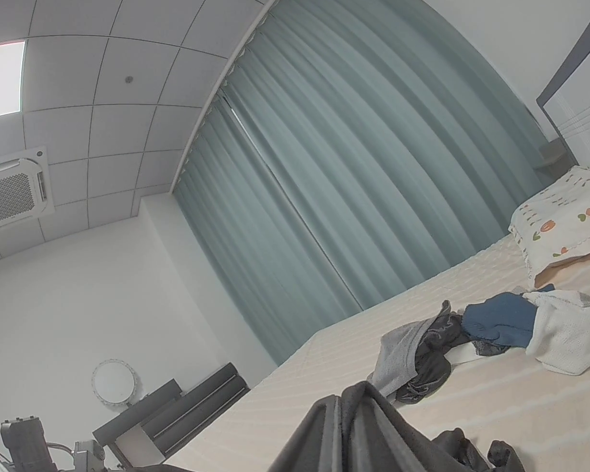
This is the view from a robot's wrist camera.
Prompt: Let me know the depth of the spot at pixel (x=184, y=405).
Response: 82.6 in

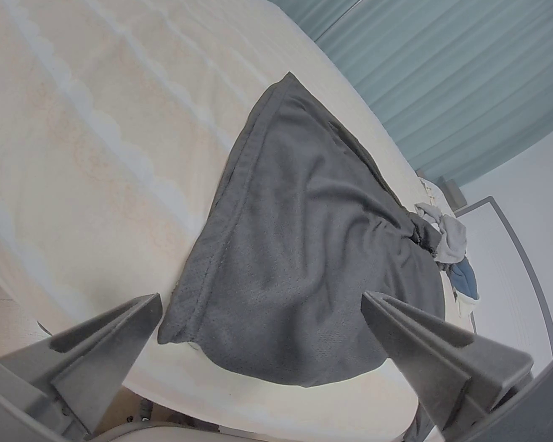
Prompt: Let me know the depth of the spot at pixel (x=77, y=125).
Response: 3.2 in

